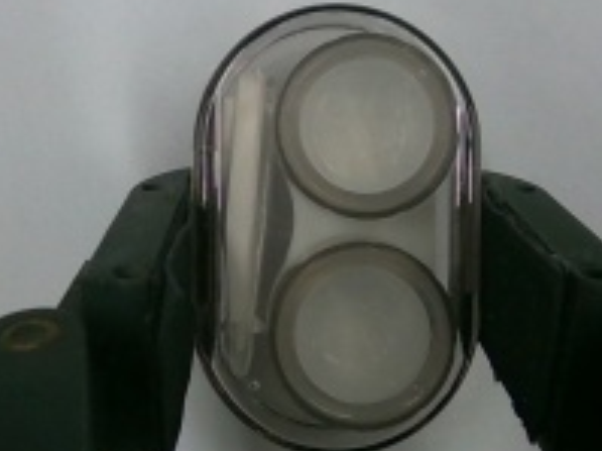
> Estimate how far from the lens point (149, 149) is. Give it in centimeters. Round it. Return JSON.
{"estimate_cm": 12}
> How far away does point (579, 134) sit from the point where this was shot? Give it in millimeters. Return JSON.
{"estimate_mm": 123}
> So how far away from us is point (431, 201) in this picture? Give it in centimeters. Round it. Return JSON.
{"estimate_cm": 8}
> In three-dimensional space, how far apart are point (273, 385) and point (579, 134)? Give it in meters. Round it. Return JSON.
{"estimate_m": 0.08}
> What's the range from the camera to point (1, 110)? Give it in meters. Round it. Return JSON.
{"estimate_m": 0.12}
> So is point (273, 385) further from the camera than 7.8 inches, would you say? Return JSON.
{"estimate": false}
